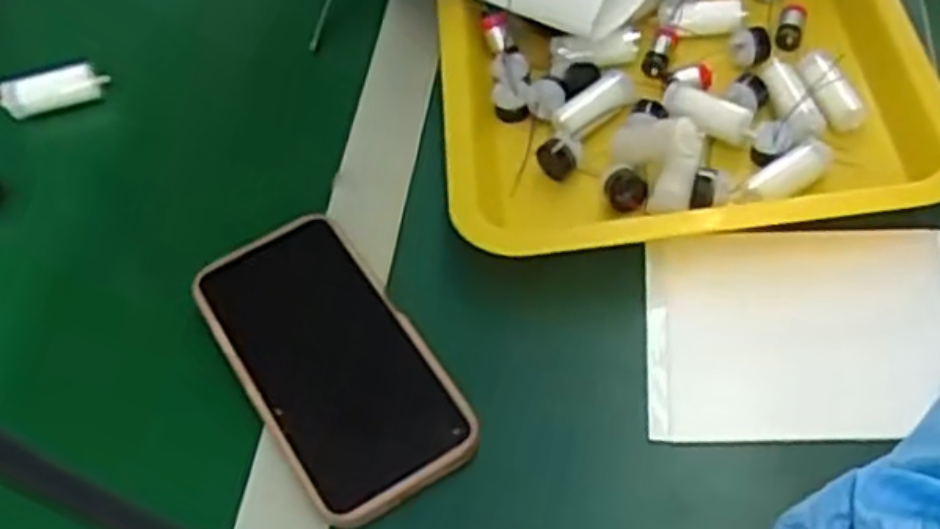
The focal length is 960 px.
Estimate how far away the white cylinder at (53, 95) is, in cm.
55.8
